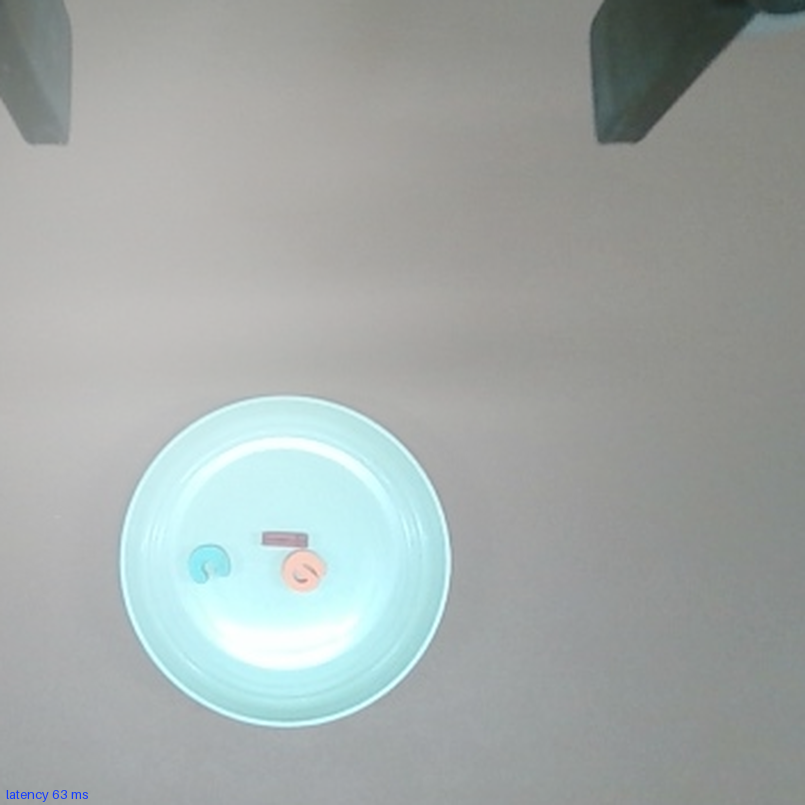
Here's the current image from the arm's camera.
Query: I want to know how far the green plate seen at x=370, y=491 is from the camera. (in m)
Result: ~0.550 m
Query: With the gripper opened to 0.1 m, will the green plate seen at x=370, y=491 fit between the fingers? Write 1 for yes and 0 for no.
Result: 0
